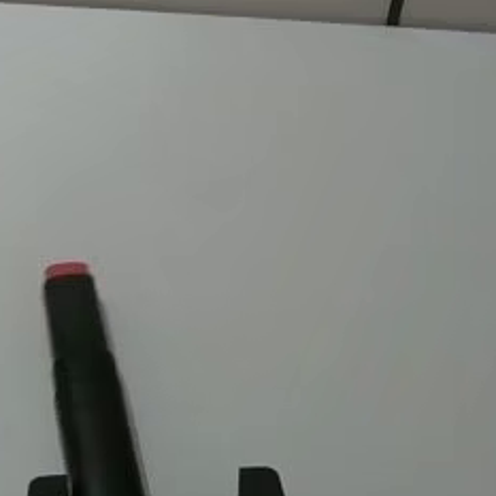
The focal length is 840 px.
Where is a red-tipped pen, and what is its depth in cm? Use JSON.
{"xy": [94, 403], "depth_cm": 17.1}
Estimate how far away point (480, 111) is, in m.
0.276
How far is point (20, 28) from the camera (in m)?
0.316
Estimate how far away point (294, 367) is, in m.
0.220
